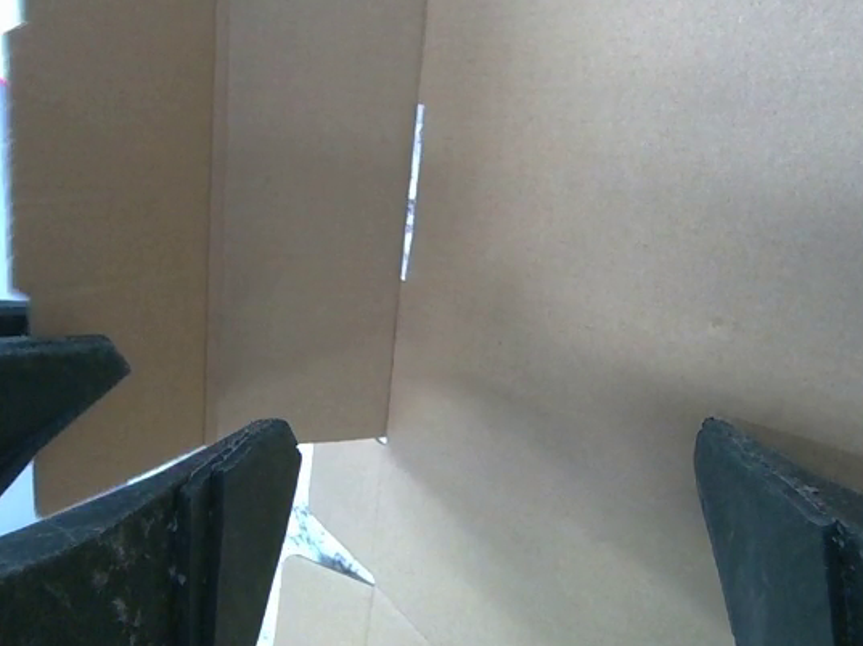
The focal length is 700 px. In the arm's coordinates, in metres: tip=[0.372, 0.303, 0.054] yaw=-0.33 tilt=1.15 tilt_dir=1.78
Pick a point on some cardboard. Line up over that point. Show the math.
Cardboard: pixel (810, 183)
Where the gripper would land: (617, 425)
Offset right in the picture ~ 0.053 m
Offset up in the picture ~ 0.050 m
Picture right, in the arm's axes = (cos(yaw), sin(yaw)) = (cos(-0.33), sin(-0.33)) = (0.946, -0.324)
Picture up, in the arm's axes = (-sin(yaw), cos(yaw)) = (0.324, 0.946)
Move = offset right * picture right + offset up * picture up = 0.053 * (0.946, -0.324) + 0.050 * (0.324, 0.946) = (0.066, 0.030) m
New position = tip + move = (0.372, 0.303) + (0.066, 0.030) = (0.438, 0.333) m
Length of the move = sqrt(0.066**2 + 0.030**2) = 0.072 m
Already lined up (within 0.02 m)? 0.072 >= 0.02, so no
